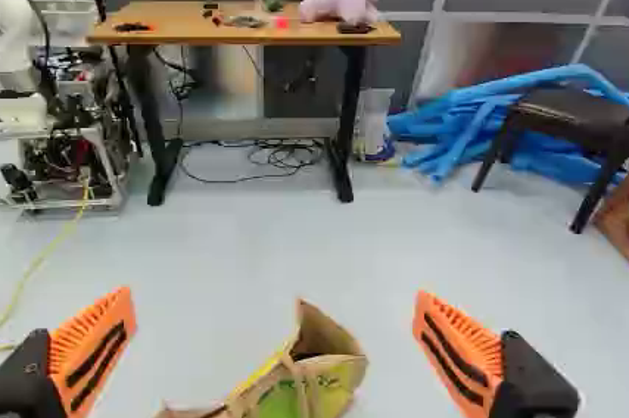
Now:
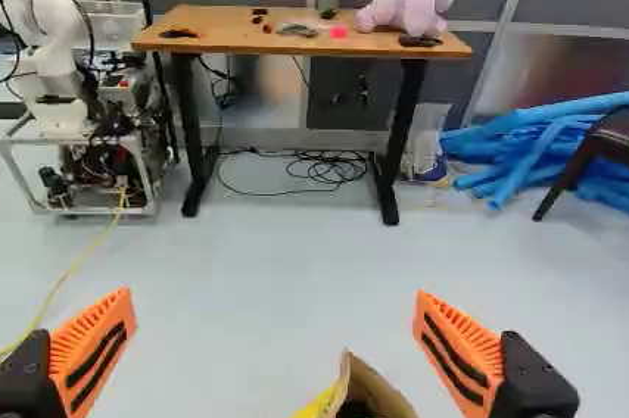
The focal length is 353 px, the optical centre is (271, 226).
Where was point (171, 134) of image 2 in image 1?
[133, 129]
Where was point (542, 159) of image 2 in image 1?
[478, 136]
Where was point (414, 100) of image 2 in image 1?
[357, 85]
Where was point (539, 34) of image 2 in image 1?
[470, 21]
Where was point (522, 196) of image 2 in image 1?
[461, 170]
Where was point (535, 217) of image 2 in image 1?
[472, 188]
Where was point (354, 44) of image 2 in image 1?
[297, 33]
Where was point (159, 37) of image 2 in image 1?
[114, 31]
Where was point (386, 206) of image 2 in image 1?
[341, 186]
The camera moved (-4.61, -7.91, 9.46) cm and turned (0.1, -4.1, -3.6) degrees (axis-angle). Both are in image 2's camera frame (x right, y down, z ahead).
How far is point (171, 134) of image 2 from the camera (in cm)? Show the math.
Same point in image 1: (133, 129)
Lens distortion: small
Without the rotation = (133, 129) rotated by (-0.1, 4.1, 3.6) degrees = (168, 125)
Shift in y = 125 - 134 = -9 px, too small to triangulate
Depth by eye ~ 167.8 cm
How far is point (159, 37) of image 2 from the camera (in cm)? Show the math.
Same point in image 1: (114, 31)
Lens distortion: small
Without the rotation = (114, 31) rotated by (-0.1, 4.1, 3.6) degrees = (156, 29)
Shift in y = 29 - 37 = -8 px, too small to triangulate
Depth by eye ~ 110.2 cm
